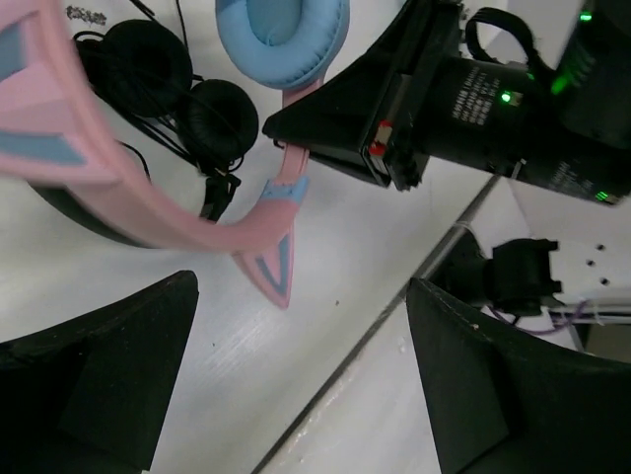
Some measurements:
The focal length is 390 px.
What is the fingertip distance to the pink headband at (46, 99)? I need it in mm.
99 mm
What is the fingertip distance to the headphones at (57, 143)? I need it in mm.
91 mm
